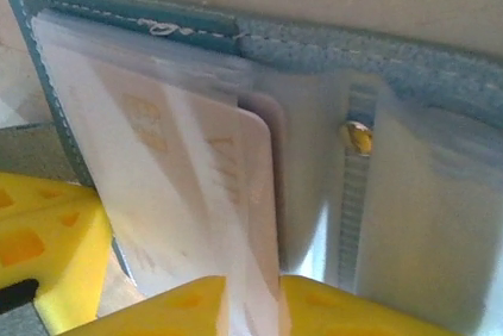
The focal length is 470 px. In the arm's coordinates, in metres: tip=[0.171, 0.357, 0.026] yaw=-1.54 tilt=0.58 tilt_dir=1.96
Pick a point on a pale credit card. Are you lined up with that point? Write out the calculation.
Pale credit card: at (213, 181)
Where the gripper would land: (260, 286)
Error right in the image ≈ -0.009 m
Error up in the image ≈ 0.025 m
Image right, in the arm's axes = (cos(yaw), sin(yaw)) = (cos(-1.54), sin(-1.54)) = (0.031, -1.000)
Image up, in the arm's axes = (-sin(yaw), cos(yaw)) = (1.000, 0.031)
Move = error right * image right + error up * image up = -0.009 * (0.031, -1.000) + 0.025 * (1.000, 0.031) = (0.025, 0.010) m
New position = tip + move = (0.171, 0.357) + (0.025, 0.010) = (0.196, 0.367) m
Length of the move = sqrt(0.025^2 + 0.010^2) = 0.027 m
Lined up (within 0.02 m)? 0.027 >= 0.02, so no
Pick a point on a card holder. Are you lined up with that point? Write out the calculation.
Card holder: at (144, 14)
Where the gripper would land: (260, 286)
Error right in the image ≈ -0.026 m
Error up in the image ≈ 0.051 m
Image right, in the arm's axes = (cos(yaw), sin(yaw)) = (cos(-1.54), sin(-1.54)) = (0.031, -1.000)
Image up, in the arm's axes = (-sin(yaw), cos(yaw)) = (1.000, 0.031)
Move = error right * image right + error up * image up = -0.026 * (0.031, -1.000) + 0.051 * (1.000, 0.031) = (0.050, 0.028) m
New position = tip + move = (0.171, 0.357) + (0.050, 0.028) = (0.221, 0.385) m
Length of the move = sqrt(0.050^2 + 0.028^2) = 0.057 m
Lined up (within 0.02 m)? 0.057 >= 0.02, so no
